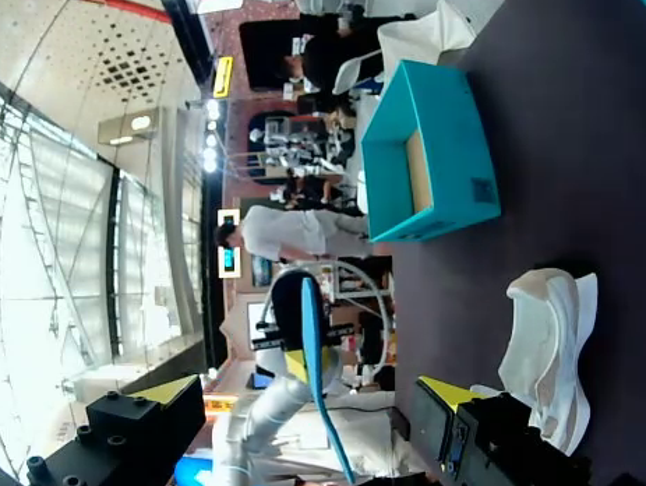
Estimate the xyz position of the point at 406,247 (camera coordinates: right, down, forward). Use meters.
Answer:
(0.258, 0.012, 0.881)

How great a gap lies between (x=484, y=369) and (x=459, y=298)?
0.542ft

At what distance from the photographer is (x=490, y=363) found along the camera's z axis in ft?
1.468

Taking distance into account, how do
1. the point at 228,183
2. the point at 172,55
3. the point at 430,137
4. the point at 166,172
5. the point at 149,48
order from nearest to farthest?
1. the point at 430,137
2. the point at 149,48
3. the point at 172,55
4. the point at 166,172
5. the point at 228,183

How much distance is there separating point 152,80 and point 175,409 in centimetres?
664.7

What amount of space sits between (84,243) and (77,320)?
145.4 centimetres

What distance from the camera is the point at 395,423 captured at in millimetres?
873

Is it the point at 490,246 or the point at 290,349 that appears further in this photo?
the point at 490,246

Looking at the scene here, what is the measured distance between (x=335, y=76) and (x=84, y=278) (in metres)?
5.374

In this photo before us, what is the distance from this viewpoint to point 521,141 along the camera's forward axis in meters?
0.362

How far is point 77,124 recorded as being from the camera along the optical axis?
389.4 cm

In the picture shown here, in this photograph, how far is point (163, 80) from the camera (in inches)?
188.00

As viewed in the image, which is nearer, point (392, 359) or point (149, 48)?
point (392, 359)

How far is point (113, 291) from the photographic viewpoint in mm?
4796

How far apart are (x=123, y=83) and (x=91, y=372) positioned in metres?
5.686

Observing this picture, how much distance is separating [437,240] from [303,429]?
33.56 inches

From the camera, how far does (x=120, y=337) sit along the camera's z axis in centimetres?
473.1

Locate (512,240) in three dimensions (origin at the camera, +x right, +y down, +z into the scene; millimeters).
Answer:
(308, -12, 407)

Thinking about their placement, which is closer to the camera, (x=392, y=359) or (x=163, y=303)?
(x=392, y=359)

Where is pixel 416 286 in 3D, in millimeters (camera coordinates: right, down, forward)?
(270, 122, 809)

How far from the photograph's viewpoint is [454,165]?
0.429 metres

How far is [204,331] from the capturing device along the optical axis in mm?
6679

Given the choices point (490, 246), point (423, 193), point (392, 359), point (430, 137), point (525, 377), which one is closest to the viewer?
point (525, 377)
